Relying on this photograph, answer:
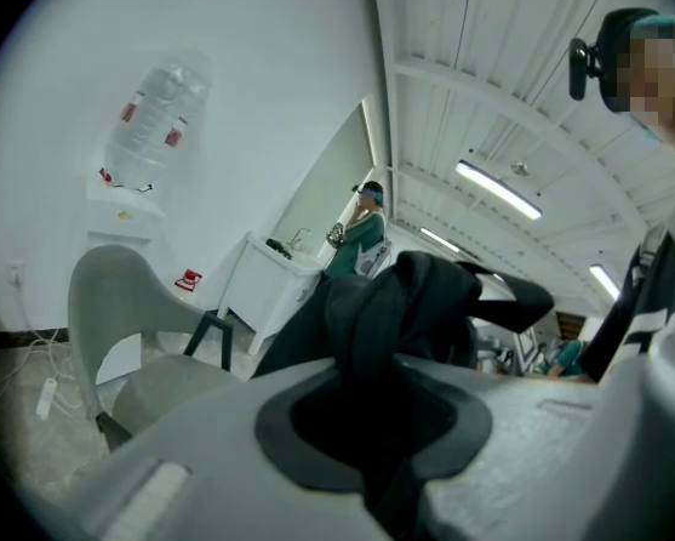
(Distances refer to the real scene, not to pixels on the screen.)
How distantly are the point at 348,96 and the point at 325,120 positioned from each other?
14.13 inches

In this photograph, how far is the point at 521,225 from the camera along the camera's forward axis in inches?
85.65

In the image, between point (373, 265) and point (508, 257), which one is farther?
point (508, 257)

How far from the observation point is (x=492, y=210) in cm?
244.6

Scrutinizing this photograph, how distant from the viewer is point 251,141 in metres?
0.924

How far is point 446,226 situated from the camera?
4.327 meters

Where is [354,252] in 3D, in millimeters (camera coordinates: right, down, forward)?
(144, -151, 1551)

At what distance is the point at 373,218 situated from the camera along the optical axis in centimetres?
147.2

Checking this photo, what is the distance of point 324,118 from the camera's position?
124.0cm

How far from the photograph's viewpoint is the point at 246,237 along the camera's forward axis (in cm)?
135.6

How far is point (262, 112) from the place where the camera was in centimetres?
84.3

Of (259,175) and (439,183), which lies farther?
(439,183)

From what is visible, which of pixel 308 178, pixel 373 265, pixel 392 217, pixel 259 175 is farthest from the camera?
pixel 392 217

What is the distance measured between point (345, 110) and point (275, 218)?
119.5 centimetres

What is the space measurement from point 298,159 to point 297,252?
3.054 feet

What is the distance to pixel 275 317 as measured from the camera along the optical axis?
137.0 cm

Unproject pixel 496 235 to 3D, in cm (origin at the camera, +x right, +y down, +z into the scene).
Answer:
(341.3, -74.6, 306.0)

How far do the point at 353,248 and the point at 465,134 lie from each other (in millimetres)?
1956

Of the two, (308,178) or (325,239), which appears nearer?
(308,178)

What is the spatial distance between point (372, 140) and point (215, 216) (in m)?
2.376

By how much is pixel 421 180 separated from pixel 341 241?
90.79 inches

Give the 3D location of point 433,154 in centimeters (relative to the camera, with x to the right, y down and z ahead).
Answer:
(141.4, -177.3, 224.8)

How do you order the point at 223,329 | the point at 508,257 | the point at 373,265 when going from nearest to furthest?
the point at 223,329
the point at 373,265
the point at 508,257
